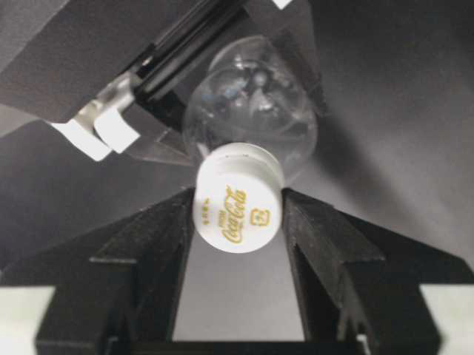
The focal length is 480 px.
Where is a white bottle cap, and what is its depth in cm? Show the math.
Position in the image: (238, 207)
Edges: (235, 252), (240, 143)
Span in the image = sqrt((240 - 235)^2 + (252 - 143)^2) = 109 px
True span ≈ 4.1 cm
Distance = focal length * true span / span in the image = 480 * 4.1 / 109 = 18.1 cm
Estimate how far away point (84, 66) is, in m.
0.135
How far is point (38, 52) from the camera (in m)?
0.125
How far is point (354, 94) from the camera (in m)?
0.339
